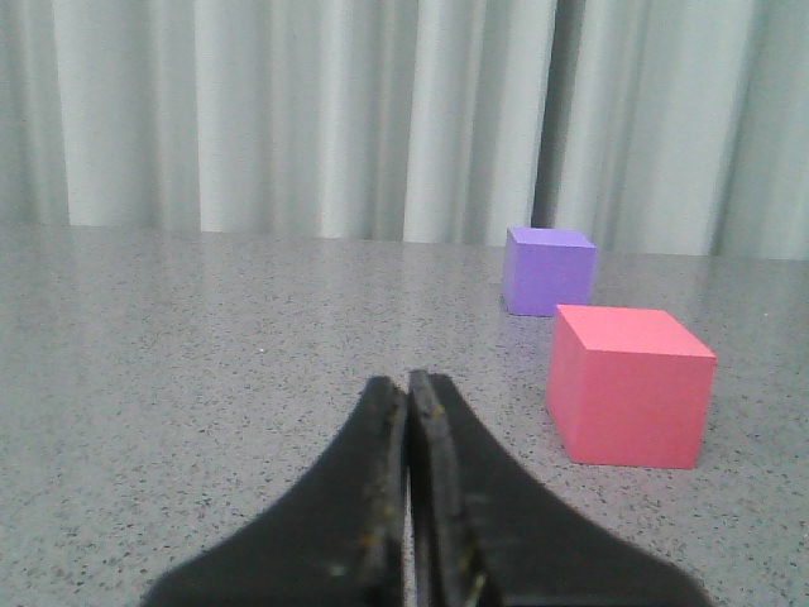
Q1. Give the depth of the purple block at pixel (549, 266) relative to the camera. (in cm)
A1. 48.7 cm

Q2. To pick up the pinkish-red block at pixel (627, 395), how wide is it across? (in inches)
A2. 3.2 in

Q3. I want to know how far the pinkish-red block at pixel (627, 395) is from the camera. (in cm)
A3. 29.2 cm

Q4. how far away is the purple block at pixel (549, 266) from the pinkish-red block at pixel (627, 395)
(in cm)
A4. 20.5 cm

